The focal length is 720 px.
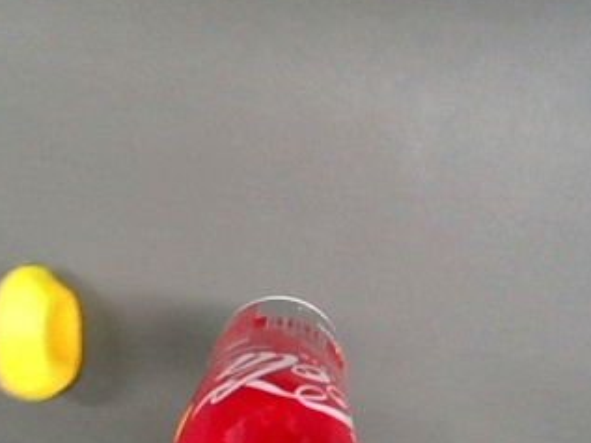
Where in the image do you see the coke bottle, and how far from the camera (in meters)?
(261, 417), 0.162 meters

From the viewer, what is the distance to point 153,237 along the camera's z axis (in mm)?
466

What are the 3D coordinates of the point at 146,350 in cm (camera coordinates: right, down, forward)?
(-9.9, 8.6, 47.2)

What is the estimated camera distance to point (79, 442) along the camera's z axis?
18.87 inches

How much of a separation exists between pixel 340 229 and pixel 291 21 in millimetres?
133

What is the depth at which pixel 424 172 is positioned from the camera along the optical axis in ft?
1.505

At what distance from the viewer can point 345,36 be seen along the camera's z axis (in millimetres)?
453

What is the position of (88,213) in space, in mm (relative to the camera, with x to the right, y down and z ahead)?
(-134, -5, 466)

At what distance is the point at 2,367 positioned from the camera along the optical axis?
1.402 feet

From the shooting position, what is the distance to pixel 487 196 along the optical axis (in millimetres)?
459

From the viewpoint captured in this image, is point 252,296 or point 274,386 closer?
point 274,386

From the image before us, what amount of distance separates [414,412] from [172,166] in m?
0.227

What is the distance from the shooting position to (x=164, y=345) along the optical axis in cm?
47.2

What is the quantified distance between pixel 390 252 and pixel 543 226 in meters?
0.098

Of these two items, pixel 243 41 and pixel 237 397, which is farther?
pixel 243 41

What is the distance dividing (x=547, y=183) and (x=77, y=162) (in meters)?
0.299

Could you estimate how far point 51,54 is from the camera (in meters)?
0.458

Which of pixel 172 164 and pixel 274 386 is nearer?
pixel 274 386
